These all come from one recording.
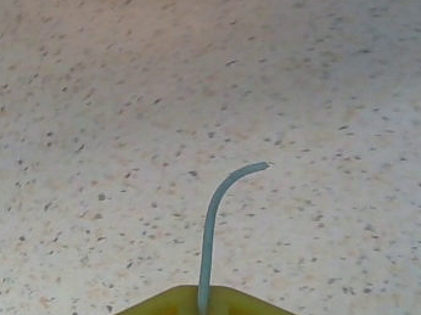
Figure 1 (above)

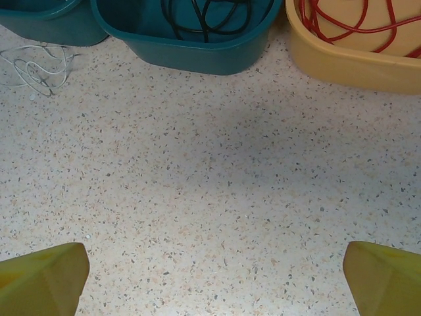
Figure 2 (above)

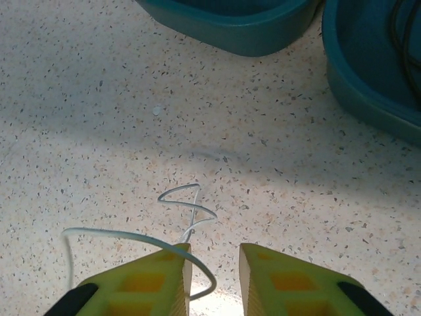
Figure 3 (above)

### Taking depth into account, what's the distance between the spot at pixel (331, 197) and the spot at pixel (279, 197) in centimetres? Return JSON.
{"estimate_cm": 3.4}

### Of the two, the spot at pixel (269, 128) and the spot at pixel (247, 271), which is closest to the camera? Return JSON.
{"estimate": "spot at pixel (247, 271)"}

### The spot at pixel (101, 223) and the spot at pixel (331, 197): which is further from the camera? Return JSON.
{"estimate": "spot at pixel (101, 223)"}

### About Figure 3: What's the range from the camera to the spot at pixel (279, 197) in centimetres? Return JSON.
{"estimate_cm": 18.4}

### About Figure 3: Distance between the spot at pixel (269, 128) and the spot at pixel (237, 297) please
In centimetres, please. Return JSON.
{"estimate_cm": 12.6}

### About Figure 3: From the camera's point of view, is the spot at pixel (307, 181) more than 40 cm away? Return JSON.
{"estimate": false}

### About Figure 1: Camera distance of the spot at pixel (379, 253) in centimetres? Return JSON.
{"estimate_cm": 26.0}

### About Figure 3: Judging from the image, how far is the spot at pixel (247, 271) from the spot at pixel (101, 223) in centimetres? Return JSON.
{"estimate_cm": 18.2}

